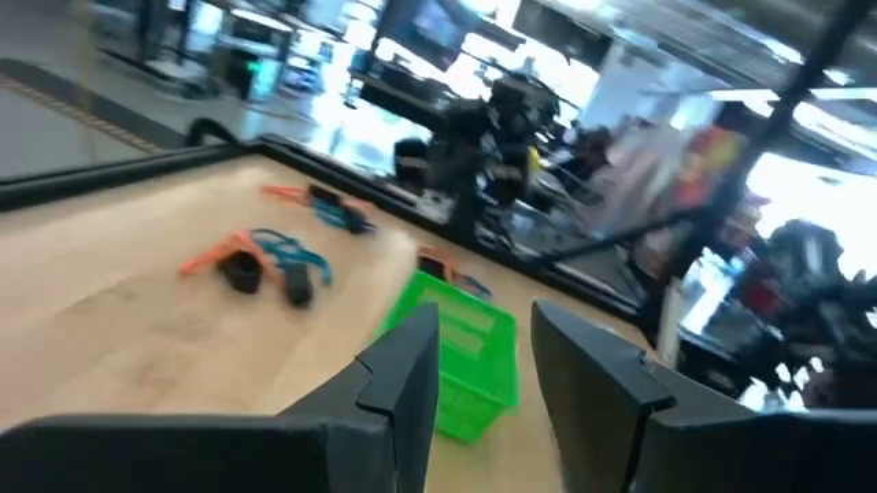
TCP to the green basket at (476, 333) along tool axis (cm): 29.8
